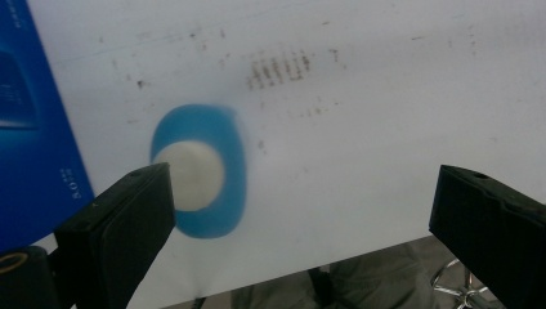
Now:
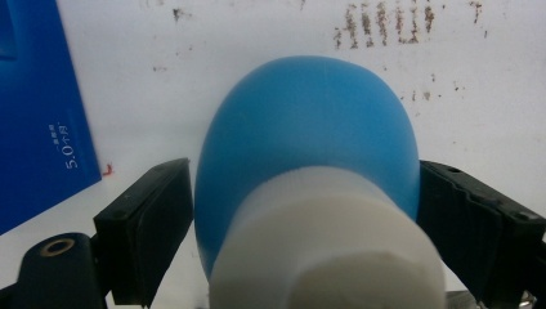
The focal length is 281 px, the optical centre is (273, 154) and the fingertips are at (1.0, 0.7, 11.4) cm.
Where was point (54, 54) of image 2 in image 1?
[59, 122]
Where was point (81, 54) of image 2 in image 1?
[76, 119]
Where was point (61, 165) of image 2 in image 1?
[69, 195]
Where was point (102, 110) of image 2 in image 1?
[94, 155]
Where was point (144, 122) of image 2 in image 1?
[126, 160]
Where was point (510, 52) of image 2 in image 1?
[363, 75]
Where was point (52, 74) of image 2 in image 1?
[58, 135]
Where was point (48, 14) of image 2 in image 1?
[53, 97]
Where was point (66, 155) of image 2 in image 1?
[73, 189]
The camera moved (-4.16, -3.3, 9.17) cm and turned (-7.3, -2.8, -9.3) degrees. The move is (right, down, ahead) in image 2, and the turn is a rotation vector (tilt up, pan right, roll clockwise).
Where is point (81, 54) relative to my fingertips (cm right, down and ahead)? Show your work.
Same point in image 1: (76, 119)
Lens distortion: small
Corrected for the turn = (76, 119) rotated by (7.3, 2.8, 9.3) degrees = (101, 53)
Shift in x = 101 - 81 = 20 px
Pixels from centre = 101 - 273 = -172 px
Depth = (focal length · move right - pixels from centre · move ahead) / shift = (281 · (-4.16) - (-172) · 9.17) / 20 = (-1168.96 - (-1577.24)) / 20 = 408.28 / 20 = 20.4 cm
Right of the camera ≈ -14.1 cm
Down from the camera ≈ -7.4 cm
Offset = (right, down, depth) - fingertips = (-14.1, -7.4, 20.4) - (1.0, 0.7, 11.4) = (-15.1, -8.1, 9.0) cm
Is that point where the fingertips would close? no
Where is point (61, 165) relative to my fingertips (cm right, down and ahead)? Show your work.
Same point in image 1: (69, 195)
Lens distortion: small
Corrected for the turn = (69, 195) rotated by (7.3, 2.8, 9.3) degrees = (89, 127)
Shift in y = 127 - 165 = -38 px
Pixels from centre = 127 - 154 = -27 px
Depth = (focal length · move down - pixels from centre · move ahead) / shift = (281 · (-3.3) - (-27) · 9.17) / (-38) = (-927.3 - (-247.59)) / (-38) = -679.71 / (-38) = 17.9 cm
Right of the camera ≈ -13.7 cm
Down from the camera ≈ 0.7 cm
Offset = (right, down, depth) - fingertips = (-13.7, 0.7, 17.9) - (1.0, 0.7, 11.4) = (-14.7, 0.0, 6.5) cm
Is that point where the fingertips would close? no
